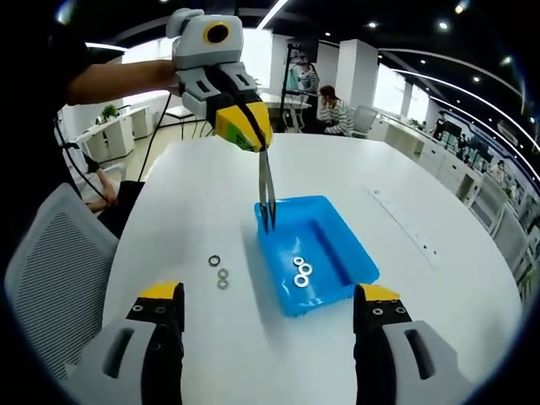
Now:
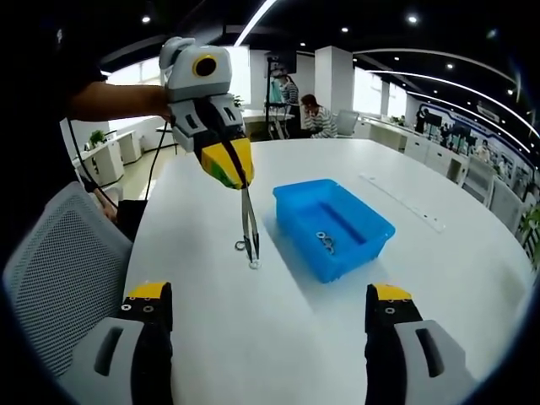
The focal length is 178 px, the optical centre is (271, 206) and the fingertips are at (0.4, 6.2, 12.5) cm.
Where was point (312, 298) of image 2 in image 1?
[277, 331]
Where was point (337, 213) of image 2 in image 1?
[325, 236]
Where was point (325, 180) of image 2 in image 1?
[318, 197]
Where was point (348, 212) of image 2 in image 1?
[335, 237]
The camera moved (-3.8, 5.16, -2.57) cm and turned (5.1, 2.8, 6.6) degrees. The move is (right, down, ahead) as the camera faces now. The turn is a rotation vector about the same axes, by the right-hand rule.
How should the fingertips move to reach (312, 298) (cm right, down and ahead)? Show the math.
Same point in image 1: (277, 331)
Lens distortion: too large to triangulate
Depth: about 18.3 cm
Right of the camera: about 4.8 cm
Down from the camera: about 10.6 cm
Offset = (right, down, depth) - fingertips = (4.8, 10.6, 18.3) - (0.4, 6.2, 12.5) = (4.4, 4.4, 5.8) cm
Between the fingers? no
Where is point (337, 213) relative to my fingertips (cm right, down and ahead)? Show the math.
Same point in image 1: (325, 236)
Lens distortion: small
Corrected for the turn = (325, 236) rotated by (-5.1, -2.8, -6.6) degrees = (320, 246)
Disparity in y = 246 - 213 = 33 px
Pixels from centre = 246 - 206 = 40 px
Depth = (focal length * move down - pixels from centre * move ahead) / disparity = (178 * 5.16 - 40 * (-2.57)) / 33 = (918.48 - (-102.8)) / 33 = 1021.28 / 33 = 30.9 cm
Right of the camera: about 12.2 cm
Down from the camera: about 1.4 cm
Offset = (right, down, depth) - fingertips = (12.2, 1.4, 30.9) - (0.4, 6.2, 12.5) = (11.8, -4.8, 18.4) cm
Between the fingers? no
